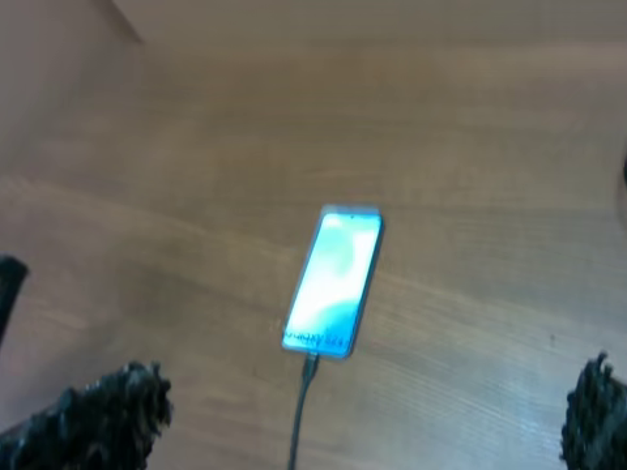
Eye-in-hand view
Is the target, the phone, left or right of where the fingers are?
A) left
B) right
A)
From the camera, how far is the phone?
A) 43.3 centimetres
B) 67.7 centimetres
A)
